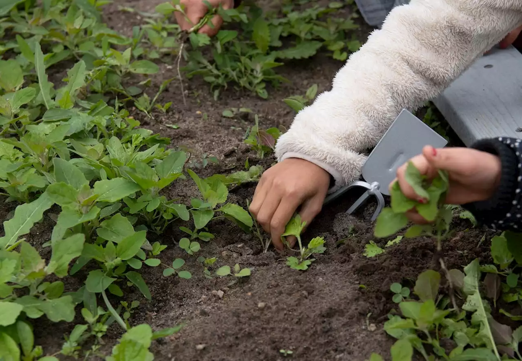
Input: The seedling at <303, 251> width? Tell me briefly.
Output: Around 4.7 centimetres across.
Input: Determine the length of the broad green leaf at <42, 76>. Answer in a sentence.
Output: I'd say 10.5 centimetres.
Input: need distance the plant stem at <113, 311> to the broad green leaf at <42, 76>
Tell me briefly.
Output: Roughly 46.0 centimetres.
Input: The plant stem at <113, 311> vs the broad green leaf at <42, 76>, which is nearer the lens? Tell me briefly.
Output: Going with the plant stem.
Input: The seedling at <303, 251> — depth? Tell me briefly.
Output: Estimated at 109.1 centimetres.
